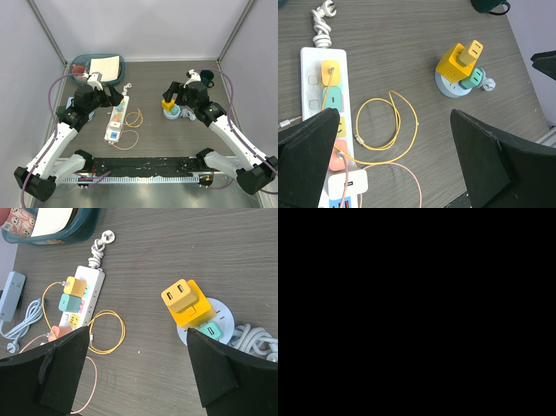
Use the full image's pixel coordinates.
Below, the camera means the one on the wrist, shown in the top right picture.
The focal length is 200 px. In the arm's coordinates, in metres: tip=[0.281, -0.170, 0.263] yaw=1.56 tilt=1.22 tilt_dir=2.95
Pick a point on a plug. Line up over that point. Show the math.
Plug: at (350, 183)
Going straight down, the gripper lands at: (339, 133)
Gap right in the image ≈ 0.011 m
Gap up in the image ≈ -0.072 m
Image right, in the arm's axes = (cos(yaw), sin(yaw)) = (cos(1.56), sin(1.56)) = (0.011, 1.000)
Image up, in the arm's axes = (-sin(yaw), cos(yaw)) = (-1.000, 0.011)
Move = gap right × image right + gap up × image up = 0.011 × (0.011, 1.000) + (-0.072) × (-1.000, 0.011) = (0.072, 0.010) m
Goal = tip + move = (0.281, -0.170) + (0.072, 0.010) = (0.353, -0.160) m
Distance to move = √(0.072² + 0.010²) = 0.073 m
Lined up to begin with (within 0.02 m)? 0.073 ≥ 0.02, so no
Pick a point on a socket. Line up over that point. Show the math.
Socket: at (313, 76)
Going straight down, the gripper lands at: (339, 133)
Gap right in the image ≈ -0.053 m
Gap up in the image ≈ 0.092 m
Image right, in the arm's axes = (cos(yaw), sin(yaw)) = (cos(1.56), sin(1.56)) = (0.011, 1.000)
Image up, in the arm's axes = (-sin(yaw), cos(yaw)) = (-1.000, 0.011)
Move = gap right × image right + gap up × image up = -0.053 × (0.011, 1.000) + 0.092 × (-1.000, 0.011) = (-0.093, -0.052) m
Goal = tip + move = (0.281, -0.170) + (-0.093, -0.052) = (0.188, -0.222) m
Distance to move = √((-0.093)² + (-0.052)²) = 0.107 m
Lined up to begin with (within 0.02 m)? 0.107 ≥ 0.02, so no
